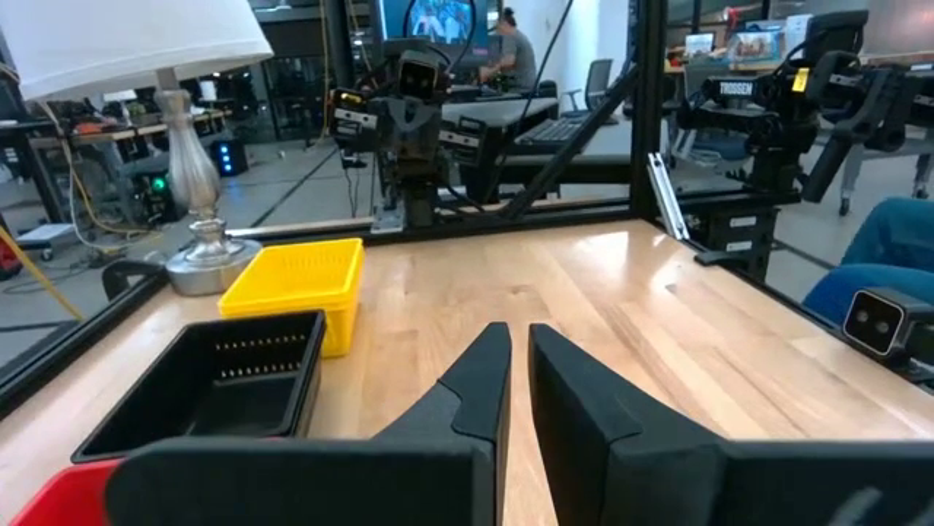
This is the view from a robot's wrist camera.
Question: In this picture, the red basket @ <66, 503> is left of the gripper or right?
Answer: left

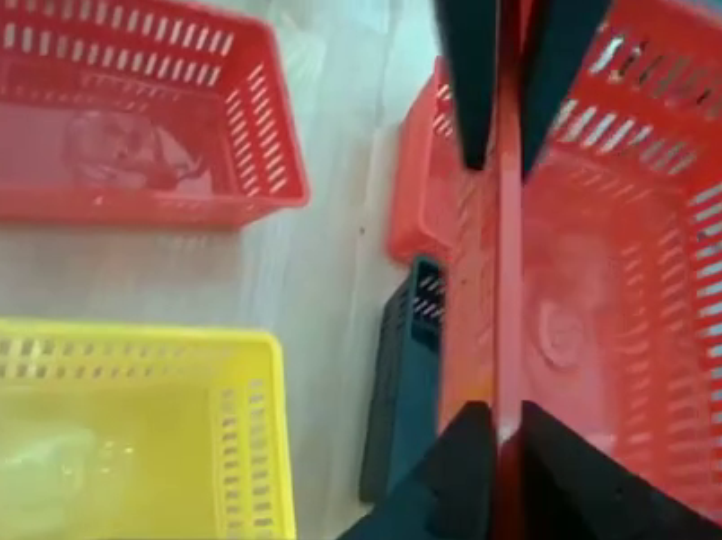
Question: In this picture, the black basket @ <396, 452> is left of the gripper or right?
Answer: left

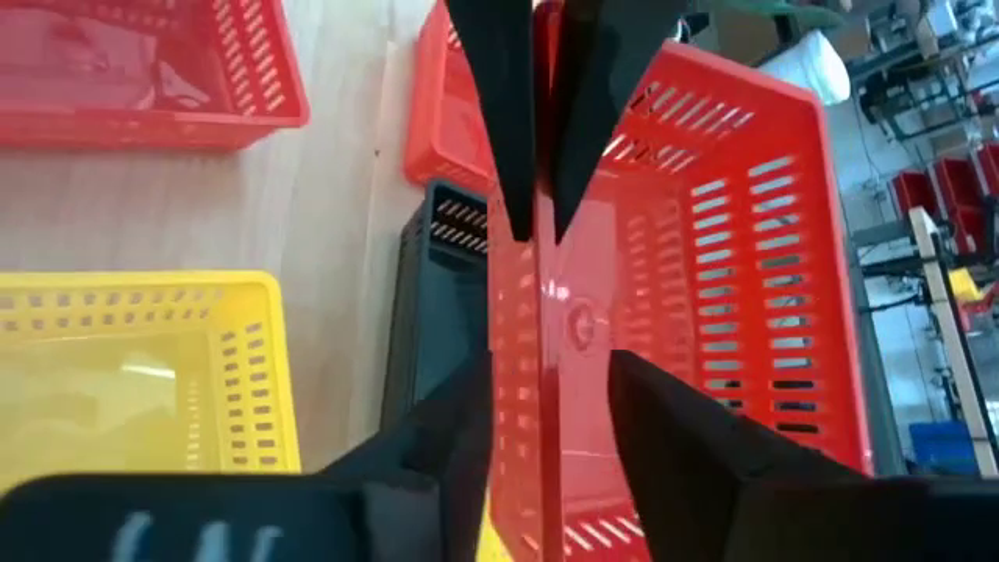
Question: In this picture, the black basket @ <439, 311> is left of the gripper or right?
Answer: left

